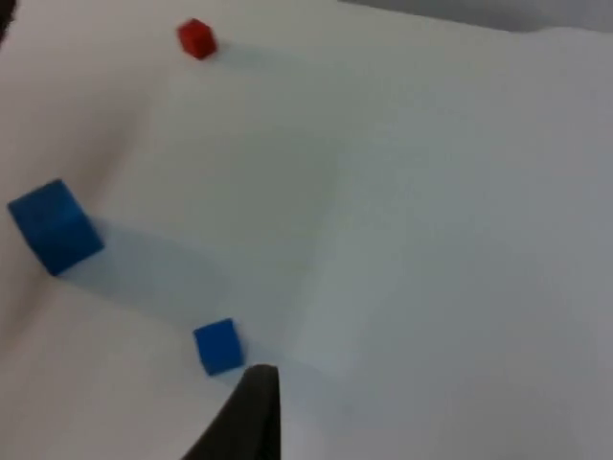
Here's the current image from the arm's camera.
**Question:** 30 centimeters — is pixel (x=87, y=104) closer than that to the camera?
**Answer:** no

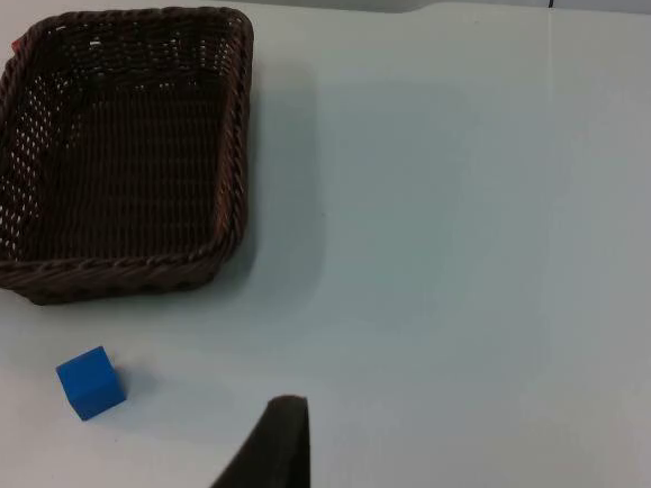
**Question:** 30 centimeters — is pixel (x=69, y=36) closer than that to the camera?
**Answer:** no

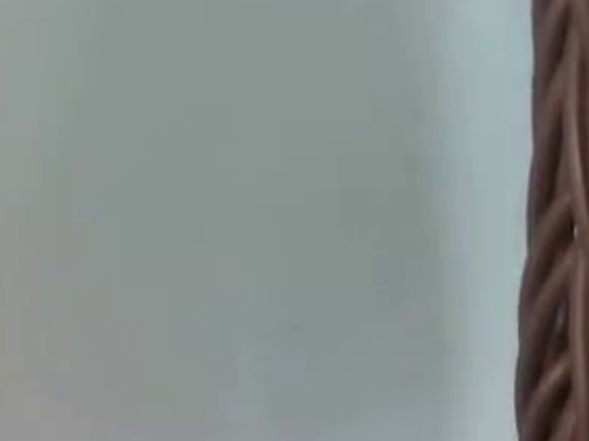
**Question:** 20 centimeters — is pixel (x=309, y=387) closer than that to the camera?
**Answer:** no

